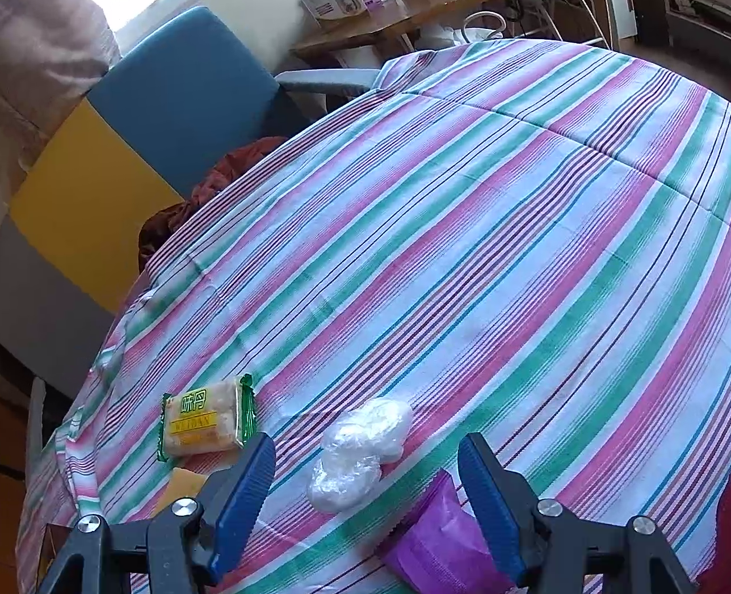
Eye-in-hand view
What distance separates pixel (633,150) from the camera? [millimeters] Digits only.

210

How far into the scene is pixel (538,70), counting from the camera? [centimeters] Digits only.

32.4

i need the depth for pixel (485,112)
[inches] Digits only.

12.2

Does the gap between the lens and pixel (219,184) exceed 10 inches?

Yes.

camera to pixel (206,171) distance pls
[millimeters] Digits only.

775

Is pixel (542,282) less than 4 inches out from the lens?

No.

